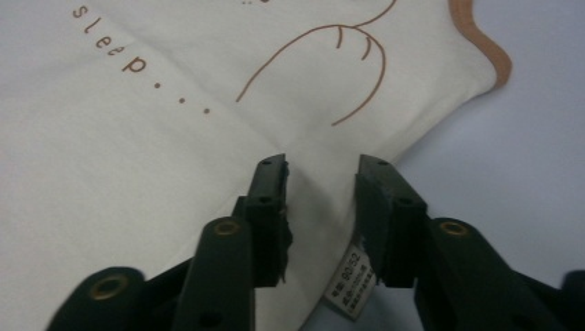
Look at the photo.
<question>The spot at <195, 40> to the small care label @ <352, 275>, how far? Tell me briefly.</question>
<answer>Roughly 12.7 cm in a straight line.</answer>
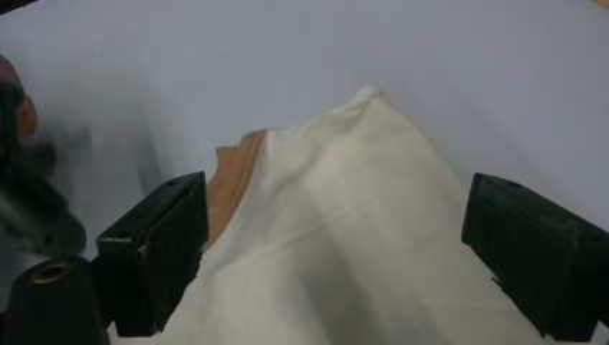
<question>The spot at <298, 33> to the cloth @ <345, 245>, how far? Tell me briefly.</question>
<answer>Roughly 15.6 cm in a straight line.</answer>
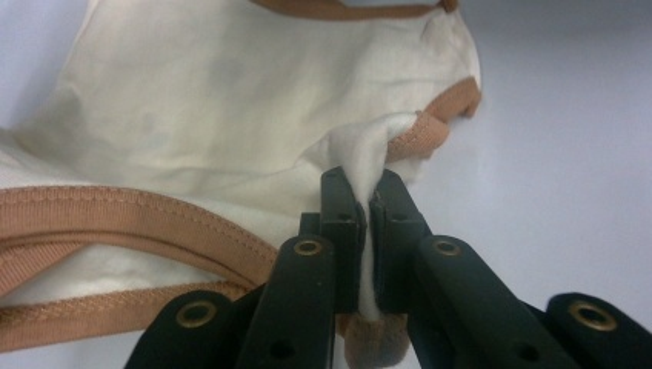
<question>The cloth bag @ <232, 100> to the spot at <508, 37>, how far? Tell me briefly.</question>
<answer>Roughly 14.7 cm in a straight line.</answer>
